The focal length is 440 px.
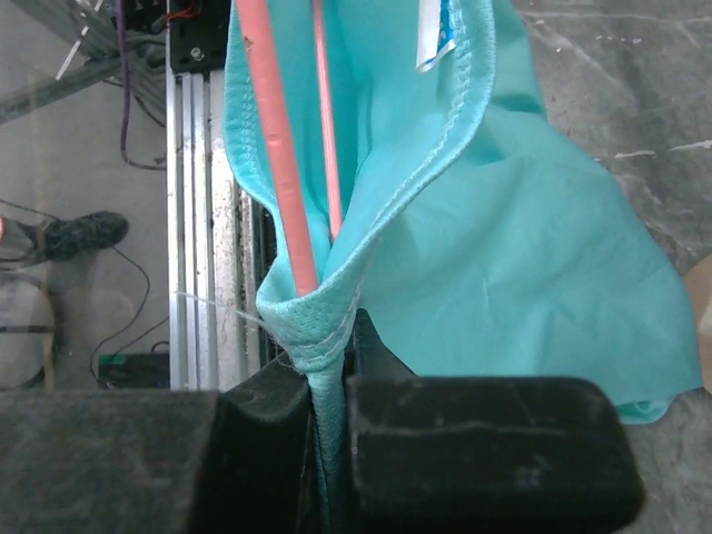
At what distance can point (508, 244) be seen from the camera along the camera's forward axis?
295 mm

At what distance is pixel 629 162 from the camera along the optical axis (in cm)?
36.0

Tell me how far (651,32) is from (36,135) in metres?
1.538

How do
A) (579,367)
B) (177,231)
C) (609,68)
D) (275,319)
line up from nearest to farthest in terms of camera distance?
(275,319)
(579,367)
(609,68)
(177,231)

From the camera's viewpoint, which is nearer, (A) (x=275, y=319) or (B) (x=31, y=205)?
(A) (x=275, y=319)

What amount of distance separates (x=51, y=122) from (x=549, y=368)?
158.2cm

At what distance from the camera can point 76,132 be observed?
4.398 ft

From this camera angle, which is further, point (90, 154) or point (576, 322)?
point (90, 154)

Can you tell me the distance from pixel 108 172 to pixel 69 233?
0.691 ft

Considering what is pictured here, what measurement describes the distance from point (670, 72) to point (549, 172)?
0.176 metres

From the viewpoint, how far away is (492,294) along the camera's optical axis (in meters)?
0.298

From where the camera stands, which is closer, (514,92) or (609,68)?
(514,92)

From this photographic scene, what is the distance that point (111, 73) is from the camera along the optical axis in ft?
3.532

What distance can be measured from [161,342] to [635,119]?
3.430 feet

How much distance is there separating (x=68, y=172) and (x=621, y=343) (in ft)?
5.069

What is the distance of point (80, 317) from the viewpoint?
1.261 m

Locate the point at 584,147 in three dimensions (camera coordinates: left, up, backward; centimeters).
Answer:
(-18.7, 9.9, -36.9)

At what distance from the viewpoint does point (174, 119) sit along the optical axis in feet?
1.456

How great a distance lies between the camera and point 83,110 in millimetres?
1343

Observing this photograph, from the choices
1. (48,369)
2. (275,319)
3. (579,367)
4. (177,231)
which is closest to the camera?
(275,319)

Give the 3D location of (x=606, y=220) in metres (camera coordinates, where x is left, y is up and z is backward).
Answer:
(-0.168, 0.030, -0.300)

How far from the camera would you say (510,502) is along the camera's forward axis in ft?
0.108

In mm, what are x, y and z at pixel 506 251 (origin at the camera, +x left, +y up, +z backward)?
(-96, 8, -295)
